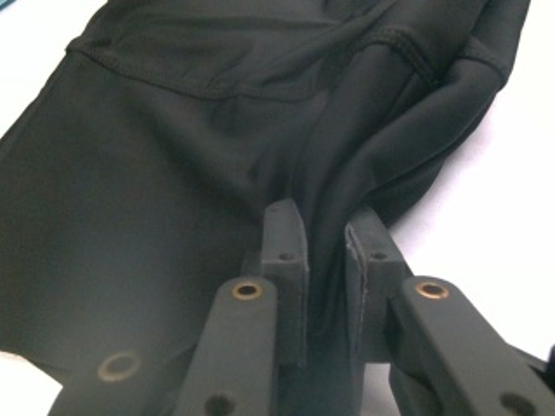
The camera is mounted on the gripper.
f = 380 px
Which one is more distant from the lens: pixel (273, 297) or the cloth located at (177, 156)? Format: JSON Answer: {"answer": "cloth located at (177, 156)"}
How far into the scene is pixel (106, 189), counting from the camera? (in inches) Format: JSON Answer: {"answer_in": 7}
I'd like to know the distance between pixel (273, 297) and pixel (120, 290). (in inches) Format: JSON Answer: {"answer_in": 4}
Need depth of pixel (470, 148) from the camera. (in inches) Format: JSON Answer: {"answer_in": 6}
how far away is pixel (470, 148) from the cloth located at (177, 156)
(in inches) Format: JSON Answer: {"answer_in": 5}
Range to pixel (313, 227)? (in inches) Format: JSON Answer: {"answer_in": 4}
